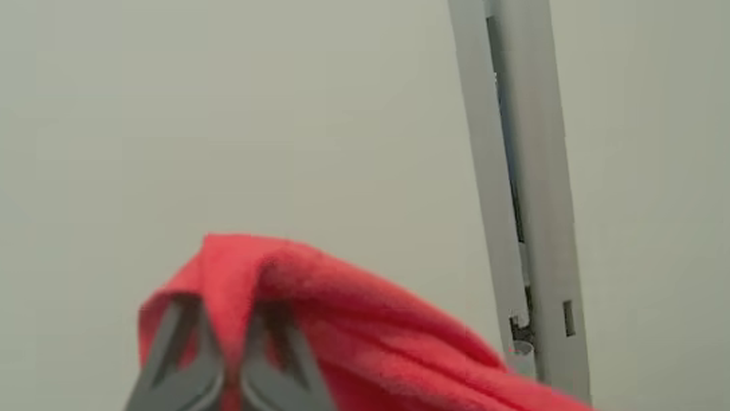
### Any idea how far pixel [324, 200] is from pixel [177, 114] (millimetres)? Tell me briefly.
A straight line from pixel [324, 200] to pixel [177, 114] would be 126 mm long.

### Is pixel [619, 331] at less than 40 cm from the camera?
no

